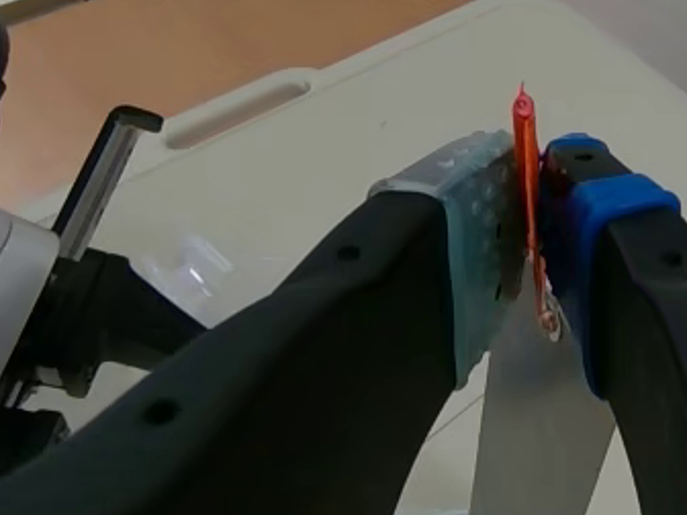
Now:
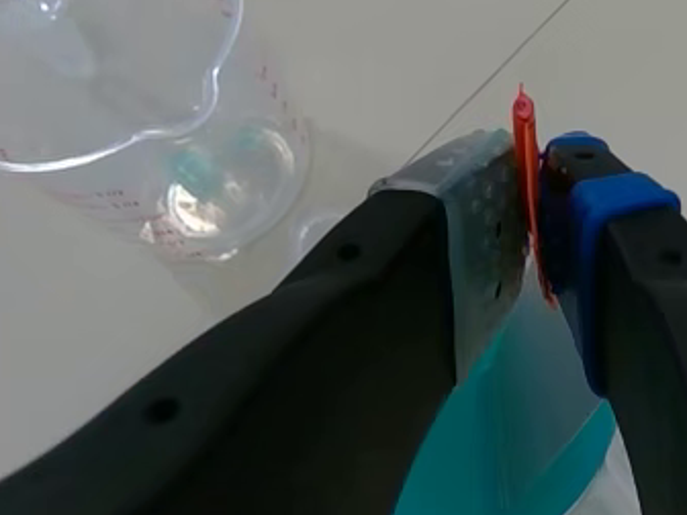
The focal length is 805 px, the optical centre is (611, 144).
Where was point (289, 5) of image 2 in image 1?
hidden
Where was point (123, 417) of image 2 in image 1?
on the gripper
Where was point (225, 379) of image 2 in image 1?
on the gripper
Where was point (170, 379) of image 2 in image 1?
on the gripper
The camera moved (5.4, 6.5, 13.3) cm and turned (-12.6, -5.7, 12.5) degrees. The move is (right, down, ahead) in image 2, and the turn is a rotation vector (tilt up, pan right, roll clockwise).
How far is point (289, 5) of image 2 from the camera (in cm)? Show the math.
In image 1: hidden, so can't triangulate
Estimated depth ~ 36.2 cm
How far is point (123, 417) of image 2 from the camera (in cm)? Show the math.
In image 1: it moves with the camera, so can't triangulate
Estimated depth ~ 6.3 cm
